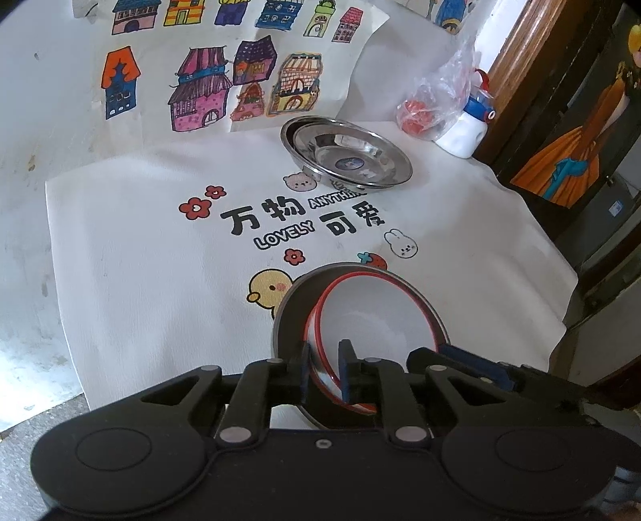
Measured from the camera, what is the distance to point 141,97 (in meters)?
0.242

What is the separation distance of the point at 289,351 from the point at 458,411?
106 millimetres

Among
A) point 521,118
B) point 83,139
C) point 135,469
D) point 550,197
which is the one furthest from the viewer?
point 550,197

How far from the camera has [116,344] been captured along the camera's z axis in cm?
17.4

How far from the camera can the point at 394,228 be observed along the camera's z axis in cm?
34.3

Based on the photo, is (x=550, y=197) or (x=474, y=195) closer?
(x=474, y=195)

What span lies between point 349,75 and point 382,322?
41.3 cm

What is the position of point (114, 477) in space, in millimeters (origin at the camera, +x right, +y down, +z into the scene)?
(-41, 40, 38)

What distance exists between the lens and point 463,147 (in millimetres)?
532

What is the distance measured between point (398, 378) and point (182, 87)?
0.360m

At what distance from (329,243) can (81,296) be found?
23.4 cm

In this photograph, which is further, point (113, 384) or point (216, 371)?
point (113, 384)

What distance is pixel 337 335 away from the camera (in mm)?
169

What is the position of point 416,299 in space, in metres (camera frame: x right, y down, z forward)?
(0.062, 0.016, 0.193)

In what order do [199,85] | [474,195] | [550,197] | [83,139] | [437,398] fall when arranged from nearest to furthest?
[437,398] < [83,139] < [199,85] < [474,195] < [550,197]

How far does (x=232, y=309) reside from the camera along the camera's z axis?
0.730ft

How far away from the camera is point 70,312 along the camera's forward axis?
17.1 cm

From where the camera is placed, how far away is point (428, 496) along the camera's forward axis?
0.041 meters

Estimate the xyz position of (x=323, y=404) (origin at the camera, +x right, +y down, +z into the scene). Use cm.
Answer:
(0.0, 6.5, 14.2)

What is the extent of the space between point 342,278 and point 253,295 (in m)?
0.085

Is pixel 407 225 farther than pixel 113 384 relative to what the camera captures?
Yes

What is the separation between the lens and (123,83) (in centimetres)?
21.3

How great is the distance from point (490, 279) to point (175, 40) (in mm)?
472
